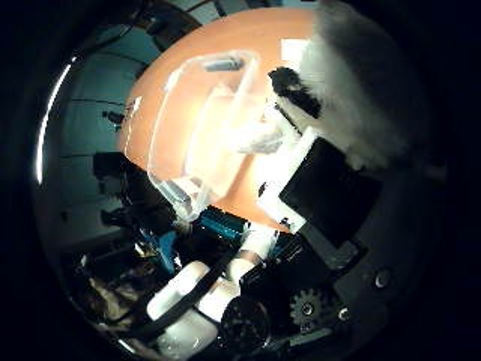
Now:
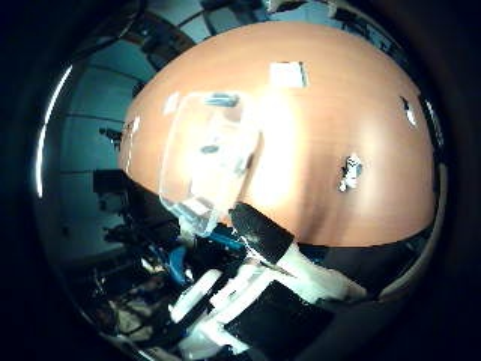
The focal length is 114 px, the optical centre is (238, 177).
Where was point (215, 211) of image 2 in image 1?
[204, 188]
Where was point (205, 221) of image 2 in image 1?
[194, 202]
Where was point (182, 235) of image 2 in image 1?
[178, 220]
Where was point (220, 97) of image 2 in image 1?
[223, 59]
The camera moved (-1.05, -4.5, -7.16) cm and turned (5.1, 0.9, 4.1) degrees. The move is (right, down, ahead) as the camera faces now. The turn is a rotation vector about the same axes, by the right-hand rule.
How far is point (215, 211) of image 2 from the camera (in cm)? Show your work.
In image 1: (204, 188)
Lens distortion: small
Without the rotation = (204, 188) rotated by (-5.1, -0.9, -4.1) degrees = (203, 201)
Shift in x = 203 - 215 = -12 px
Pixels from centre = 203 - 238 = -35 px
Depth = (focal length × move right - pixels from centre × move ahead) / shift = (114 × (-1.05) - (-35) × (-7.16)) / (-12) = (-119.7 - 250.6) / (-12) = -370.3 / (-12) = 30.9 cm
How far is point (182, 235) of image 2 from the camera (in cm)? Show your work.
In image 1: (178, 220)
Lens distortion: too large to triangulate
Depth by eye ≈ 124.3 cm
